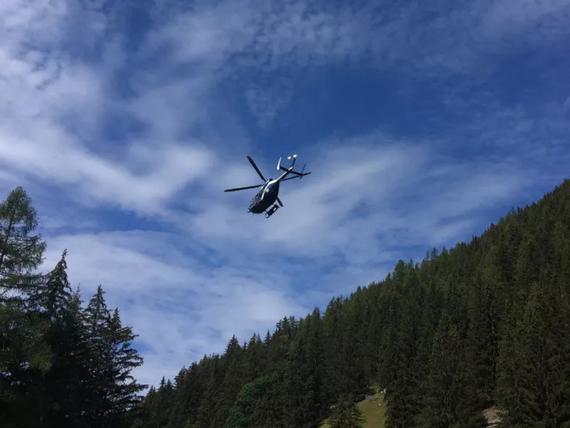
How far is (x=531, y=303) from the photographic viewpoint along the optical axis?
60.3m

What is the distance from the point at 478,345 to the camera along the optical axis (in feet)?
221

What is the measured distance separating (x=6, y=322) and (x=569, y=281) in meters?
76.6

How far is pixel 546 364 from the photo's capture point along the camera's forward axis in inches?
1825

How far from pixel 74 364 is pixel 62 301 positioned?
4687 millimetres

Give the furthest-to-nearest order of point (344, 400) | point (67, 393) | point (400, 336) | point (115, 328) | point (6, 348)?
1. point (400, 336)
2. point (344, 400)
3. point (115, 328)
4. point (67, 393)
5. point (6, 348)

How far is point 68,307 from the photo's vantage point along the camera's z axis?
3746 cm

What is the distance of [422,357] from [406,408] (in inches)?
581

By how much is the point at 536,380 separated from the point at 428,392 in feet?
37.1

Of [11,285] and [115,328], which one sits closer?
[11,285]

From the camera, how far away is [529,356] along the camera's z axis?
4709 centimetres

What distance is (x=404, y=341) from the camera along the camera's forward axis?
249 ft

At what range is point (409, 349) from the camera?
7078 centimetres

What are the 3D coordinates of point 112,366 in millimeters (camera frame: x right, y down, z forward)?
(-14205, 12572, 43176)

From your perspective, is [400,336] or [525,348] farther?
[400,336]

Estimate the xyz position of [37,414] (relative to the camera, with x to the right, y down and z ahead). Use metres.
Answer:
(-13.03, 10.58, 27.80)

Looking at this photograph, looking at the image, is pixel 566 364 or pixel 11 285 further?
pixel 566 364

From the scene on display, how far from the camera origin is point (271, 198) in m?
32.1

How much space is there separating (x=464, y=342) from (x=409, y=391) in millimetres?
15966

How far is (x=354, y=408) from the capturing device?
55176 millimetres

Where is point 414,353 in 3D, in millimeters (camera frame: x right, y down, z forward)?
(18889, 20327, 73278)

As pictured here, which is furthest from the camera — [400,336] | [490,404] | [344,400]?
[400,336]

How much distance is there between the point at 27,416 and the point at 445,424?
3809cm
